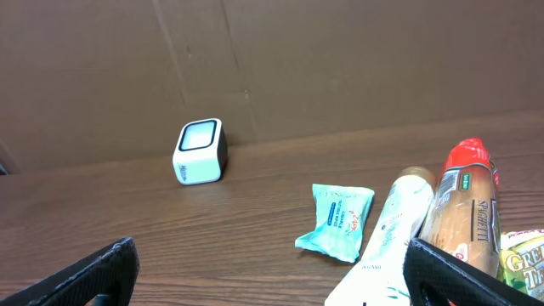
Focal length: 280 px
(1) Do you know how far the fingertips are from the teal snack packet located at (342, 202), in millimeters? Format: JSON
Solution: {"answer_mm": 274}
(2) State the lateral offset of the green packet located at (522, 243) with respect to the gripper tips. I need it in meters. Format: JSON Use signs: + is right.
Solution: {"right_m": 0.213}
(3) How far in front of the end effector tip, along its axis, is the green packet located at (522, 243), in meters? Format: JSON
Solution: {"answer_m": 0.108}
